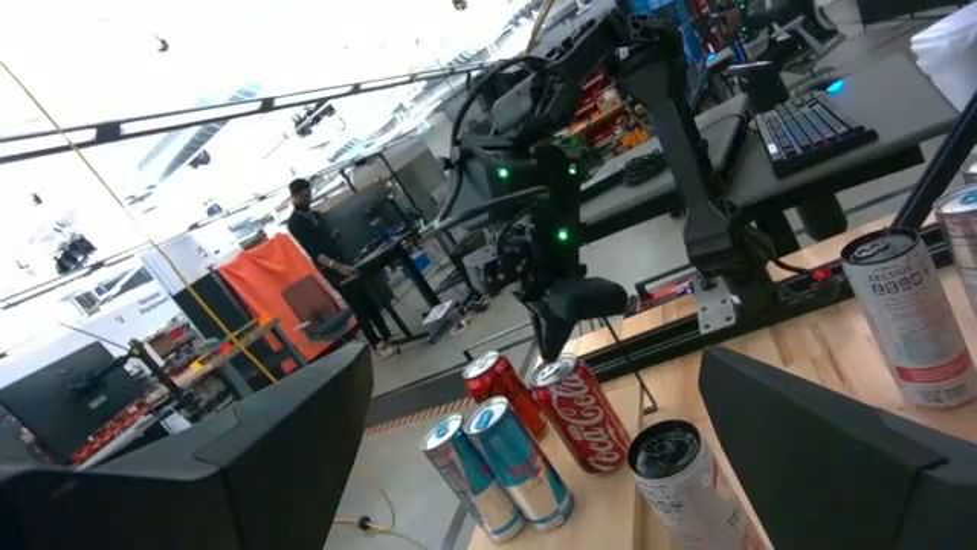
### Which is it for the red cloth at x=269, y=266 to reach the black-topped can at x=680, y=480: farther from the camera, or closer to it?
closer

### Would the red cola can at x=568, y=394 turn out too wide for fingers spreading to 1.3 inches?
yes

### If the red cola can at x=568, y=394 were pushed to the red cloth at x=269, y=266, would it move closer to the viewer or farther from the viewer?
farther

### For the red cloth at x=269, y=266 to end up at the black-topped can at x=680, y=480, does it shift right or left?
right

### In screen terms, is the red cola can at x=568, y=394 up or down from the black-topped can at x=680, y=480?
up

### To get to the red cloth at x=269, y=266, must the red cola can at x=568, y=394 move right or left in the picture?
left

